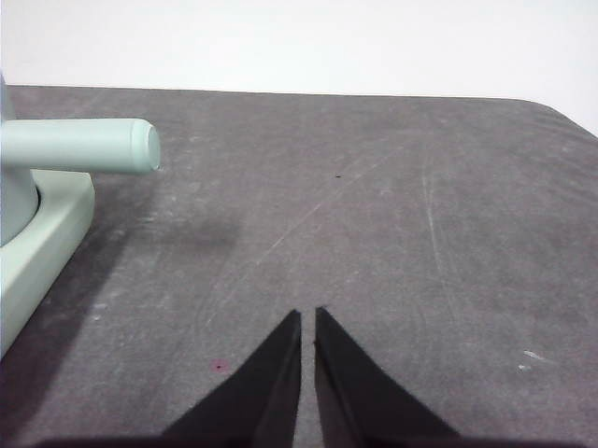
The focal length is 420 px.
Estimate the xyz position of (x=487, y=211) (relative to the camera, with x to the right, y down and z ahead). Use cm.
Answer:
(17.8, -1.1, 41.5)

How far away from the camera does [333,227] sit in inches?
14.92

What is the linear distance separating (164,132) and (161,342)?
1.140 feet

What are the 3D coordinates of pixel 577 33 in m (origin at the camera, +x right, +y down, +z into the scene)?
(0.426, -0.298, 0.660)

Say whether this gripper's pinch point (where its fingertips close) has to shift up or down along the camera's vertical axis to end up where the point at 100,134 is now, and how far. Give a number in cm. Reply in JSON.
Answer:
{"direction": "up", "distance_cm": 7.8}

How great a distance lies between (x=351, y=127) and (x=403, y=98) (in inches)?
6.84

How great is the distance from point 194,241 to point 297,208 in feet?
0.337

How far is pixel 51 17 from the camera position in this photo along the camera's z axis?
0.627 metres

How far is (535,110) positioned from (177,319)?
0.665 meters

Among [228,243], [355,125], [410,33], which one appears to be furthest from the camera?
[410,33]

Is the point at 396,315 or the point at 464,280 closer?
the point at 396,315

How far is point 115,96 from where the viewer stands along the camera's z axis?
641mm

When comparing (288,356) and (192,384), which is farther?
(192,384)

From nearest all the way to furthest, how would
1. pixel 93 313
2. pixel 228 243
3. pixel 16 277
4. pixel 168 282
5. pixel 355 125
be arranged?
1. pixel 16 277
2. pixel 93 313
3. pixel 168 282
4. pixel 228 243
5. pixel 355 125

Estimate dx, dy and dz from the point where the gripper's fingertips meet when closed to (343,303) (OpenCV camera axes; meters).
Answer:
(0.025, 0.028, 0.177)

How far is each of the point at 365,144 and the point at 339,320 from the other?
308 mm

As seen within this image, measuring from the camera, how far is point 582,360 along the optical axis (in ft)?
0.883

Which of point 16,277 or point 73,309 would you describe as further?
point 73,309

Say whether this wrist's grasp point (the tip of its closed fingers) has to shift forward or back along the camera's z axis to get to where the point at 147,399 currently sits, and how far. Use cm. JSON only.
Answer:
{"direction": "forward", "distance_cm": 10.7}

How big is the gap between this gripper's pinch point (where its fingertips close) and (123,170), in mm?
166

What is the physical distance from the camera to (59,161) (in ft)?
0.766

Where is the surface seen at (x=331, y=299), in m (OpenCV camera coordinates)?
(0.018, 0.055, 0.303)

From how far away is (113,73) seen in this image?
673 millimetres

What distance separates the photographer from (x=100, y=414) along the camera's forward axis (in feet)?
0.727

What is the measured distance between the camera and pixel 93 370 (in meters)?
0.244

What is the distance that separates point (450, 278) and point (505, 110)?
467 mm

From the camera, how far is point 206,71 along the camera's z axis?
2.224 ft
